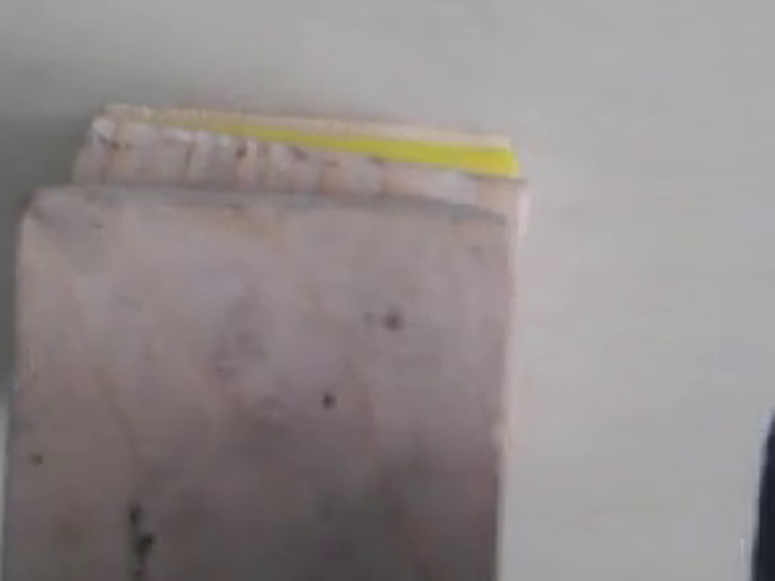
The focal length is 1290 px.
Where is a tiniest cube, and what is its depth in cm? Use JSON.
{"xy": [252, 451], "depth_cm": 10.2}
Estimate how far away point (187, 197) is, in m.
0.105
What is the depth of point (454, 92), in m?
0.330
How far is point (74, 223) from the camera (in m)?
0.104
